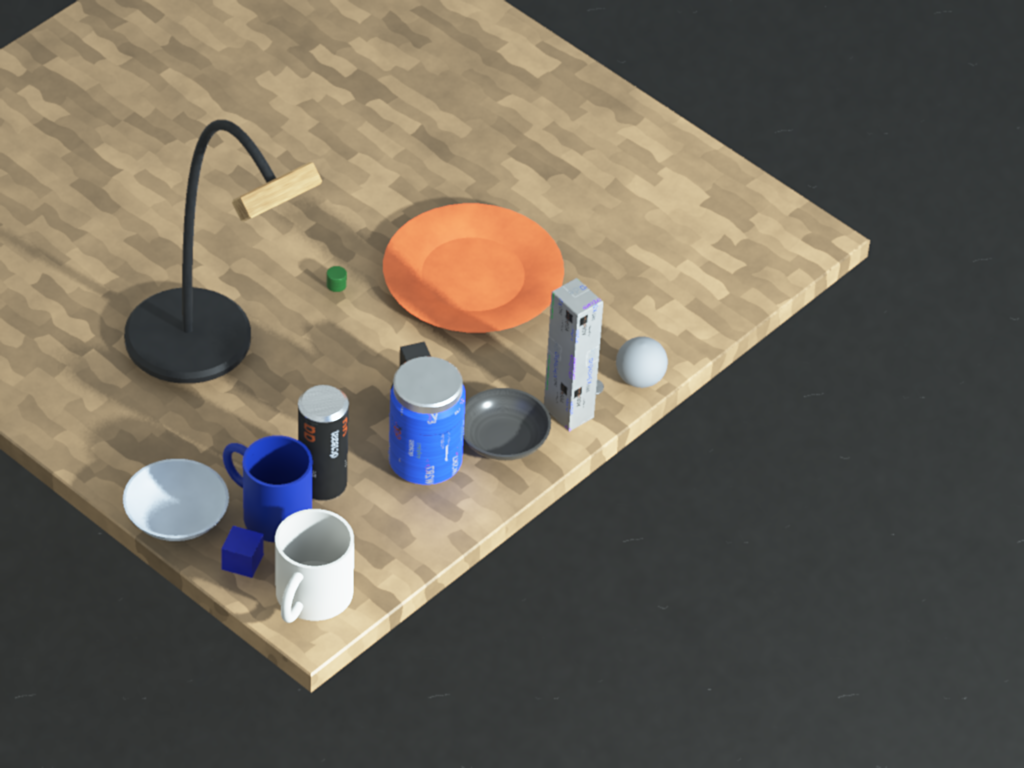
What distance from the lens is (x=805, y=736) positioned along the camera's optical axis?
5024mm

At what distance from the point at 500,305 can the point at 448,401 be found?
29.5 centimetres

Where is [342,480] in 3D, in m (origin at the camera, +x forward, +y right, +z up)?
(4.295, -0.181, -0.103)

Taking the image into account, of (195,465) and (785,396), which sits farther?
(785,396)

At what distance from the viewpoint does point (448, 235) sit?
4581mm

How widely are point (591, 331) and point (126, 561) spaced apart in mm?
1093

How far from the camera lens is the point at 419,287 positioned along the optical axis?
4522 millimetres

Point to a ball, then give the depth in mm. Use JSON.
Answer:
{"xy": [641, 362], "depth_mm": 4399}

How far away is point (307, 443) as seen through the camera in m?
4.242

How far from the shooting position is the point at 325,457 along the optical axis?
13.948 ft

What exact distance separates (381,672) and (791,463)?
2.146 feet

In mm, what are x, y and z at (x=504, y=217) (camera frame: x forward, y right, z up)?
(4595, -9, 191)

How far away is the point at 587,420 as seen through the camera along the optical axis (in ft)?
14.438

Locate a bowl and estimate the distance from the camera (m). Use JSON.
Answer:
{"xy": [176, 499], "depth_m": 4.295}

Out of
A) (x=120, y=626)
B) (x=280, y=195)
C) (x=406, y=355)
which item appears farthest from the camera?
(x=120, y=626)

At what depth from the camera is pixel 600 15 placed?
233.38 inches

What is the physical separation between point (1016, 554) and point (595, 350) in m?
1.114

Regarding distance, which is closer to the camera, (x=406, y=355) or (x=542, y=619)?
(x=406, y=355)

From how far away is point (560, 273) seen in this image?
14.878 feet
